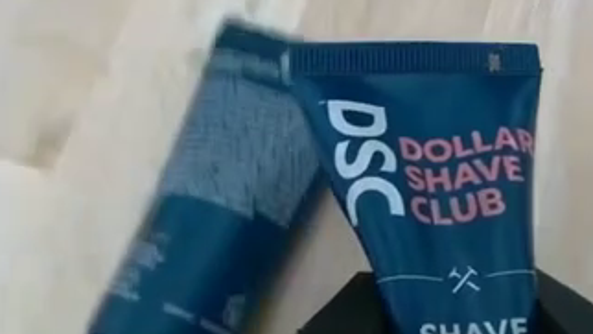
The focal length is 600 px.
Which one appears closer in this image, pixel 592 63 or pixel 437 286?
pixel 437 286

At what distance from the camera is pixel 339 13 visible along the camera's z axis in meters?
0.162

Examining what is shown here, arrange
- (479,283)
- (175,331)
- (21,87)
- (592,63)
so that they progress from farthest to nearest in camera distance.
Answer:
(21,87) → (592,63) → (175,331) → (479,283)

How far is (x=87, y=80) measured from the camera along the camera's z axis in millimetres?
167

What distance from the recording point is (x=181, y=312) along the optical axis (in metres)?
0.122

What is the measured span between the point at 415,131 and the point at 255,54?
78mm

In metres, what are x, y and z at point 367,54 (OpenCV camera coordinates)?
(0.011, -0.017, 0.090)

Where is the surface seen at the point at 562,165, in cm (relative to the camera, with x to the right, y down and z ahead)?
(6.7, -0.1, 14.1)

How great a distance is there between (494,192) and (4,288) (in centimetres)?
12.3

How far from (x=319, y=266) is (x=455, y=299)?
0.065 meters

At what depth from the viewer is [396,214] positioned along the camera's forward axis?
3.32 inches

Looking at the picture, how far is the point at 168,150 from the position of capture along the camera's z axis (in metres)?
0.158

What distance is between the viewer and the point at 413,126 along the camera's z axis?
0.087 metres

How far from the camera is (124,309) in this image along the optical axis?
0.405 feet

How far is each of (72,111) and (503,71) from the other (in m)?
0.118

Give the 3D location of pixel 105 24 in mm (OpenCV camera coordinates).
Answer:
(-50, -38, 171)

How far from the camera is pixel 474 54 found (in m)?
0.087

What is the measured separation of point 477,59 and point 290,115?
0.205 feet

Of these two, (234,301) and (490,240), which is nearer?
(490,240)

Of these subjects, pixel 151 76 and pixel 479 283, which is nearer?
pixel 479 283

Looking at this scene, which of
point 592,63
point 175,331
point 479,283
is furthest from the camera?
point 592,63

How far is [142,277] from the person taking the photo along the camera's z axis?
0.415 feet

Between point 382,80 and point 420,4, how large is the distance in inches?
3.14
